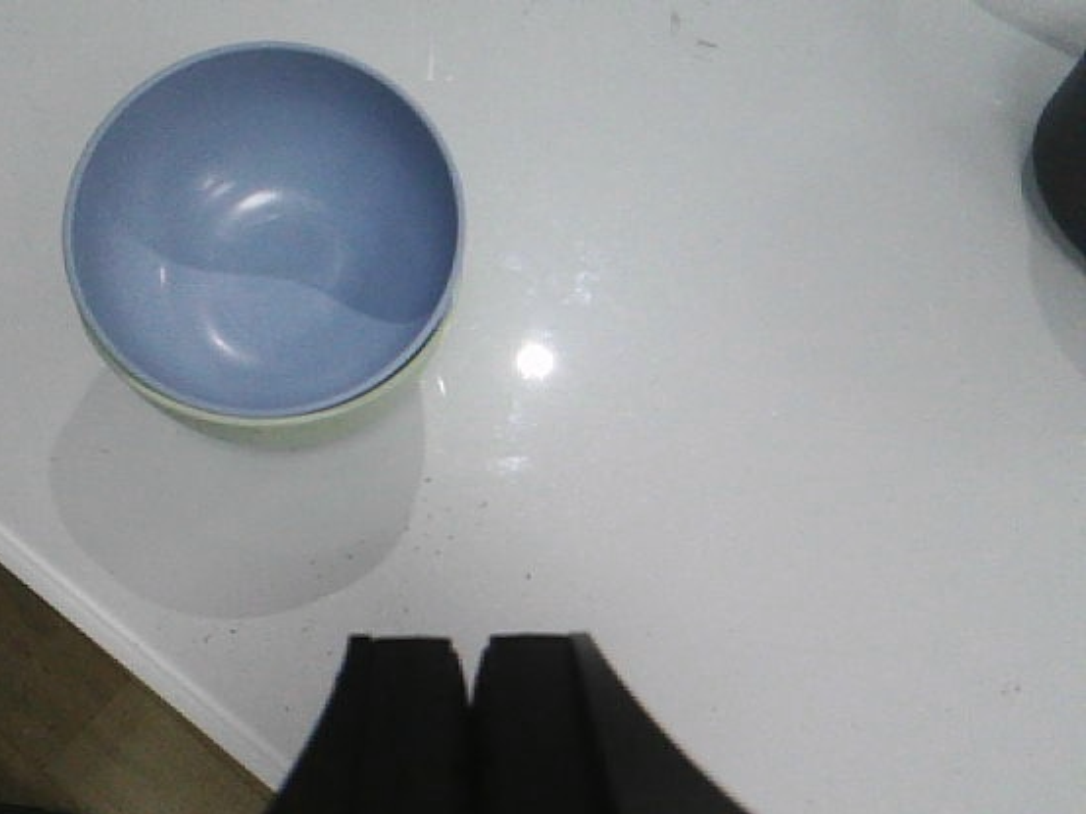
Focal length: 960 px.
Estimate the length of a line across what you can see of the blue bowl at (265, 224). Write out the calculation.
True size ~ 13.2 cm
Opposite edges: (65, 233), (459, 233)
Apparent size = 459 - 65 = 394 px
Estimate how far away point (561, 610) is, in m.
0.351
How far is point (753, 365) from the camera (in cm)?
40.4
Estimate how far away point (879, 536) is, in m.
0.372
